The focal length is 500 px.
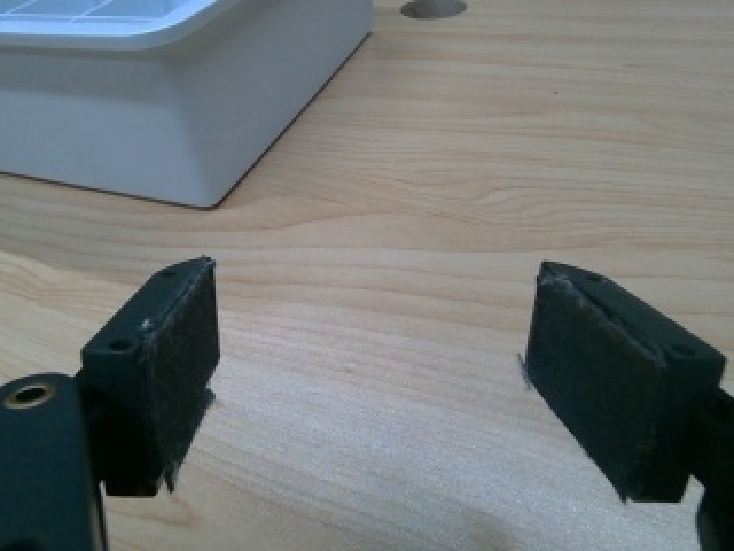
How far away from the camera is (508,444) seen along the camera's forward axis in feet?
0.479

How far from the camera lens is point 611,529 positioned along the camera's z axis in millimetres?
130

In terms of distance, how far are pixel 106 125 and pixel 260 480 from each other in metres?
0.167

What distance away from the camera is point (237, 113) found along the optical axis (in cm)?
22.6

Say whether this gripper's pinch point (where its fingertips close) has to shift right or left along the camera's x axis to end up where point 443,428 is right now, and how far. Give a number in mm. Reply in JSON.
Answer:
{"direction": "right", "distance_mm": 22}

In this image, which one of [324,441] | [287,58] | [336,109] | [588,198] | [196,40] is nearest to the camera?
[324,441]

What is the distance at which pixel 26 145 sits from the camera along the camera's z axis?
0.792 feet

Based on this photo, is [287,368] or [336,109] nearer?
[287,368]

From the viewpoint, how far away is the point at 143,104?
0.647ft

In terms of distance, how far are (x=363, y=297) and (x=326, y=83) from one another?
0.186 meters

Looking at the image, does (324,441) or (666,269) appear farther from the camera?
(666,269)

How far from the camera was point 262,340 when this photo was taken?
0.176 meters

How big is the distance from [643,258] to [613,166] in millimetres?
62

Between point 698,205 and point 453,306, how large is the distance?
0.118m

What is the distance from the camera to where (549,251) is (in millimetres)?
201

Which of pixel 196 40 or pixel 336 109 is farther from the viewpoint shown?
pixel 336 109

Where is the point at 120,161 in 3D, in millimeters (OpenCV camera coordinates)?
(-116, -53, 226)

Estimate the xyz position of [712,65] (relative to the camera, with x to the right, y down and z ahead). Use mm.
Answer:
(199, -121, 301)

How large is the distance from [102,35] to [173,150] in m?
0.051

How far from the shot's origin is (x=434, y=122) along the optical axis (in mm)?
276

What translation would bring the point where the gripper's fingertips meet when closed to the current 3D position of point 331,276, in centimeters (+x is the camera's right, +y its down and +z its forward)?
(-1.5, -0.6, 8.4)

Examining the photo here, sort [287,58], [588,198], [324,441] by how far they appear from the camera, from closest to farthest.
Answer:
[324,441], [588,198], [287,58]

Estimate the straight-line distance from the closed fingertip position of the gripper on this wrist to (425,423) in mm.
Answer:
57

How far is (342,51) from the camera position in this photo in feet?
1.066

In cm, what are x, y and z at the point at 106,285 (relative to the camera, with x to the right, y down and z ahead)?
(-10.8, 0.4, 19.9)

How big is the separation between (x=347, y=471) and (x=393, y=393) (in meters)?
0.029

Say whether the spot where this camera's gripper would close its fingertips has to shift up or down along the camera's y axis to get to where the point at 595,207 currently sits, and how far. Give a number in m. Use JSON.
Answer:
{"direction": "up", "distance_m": 0.035}
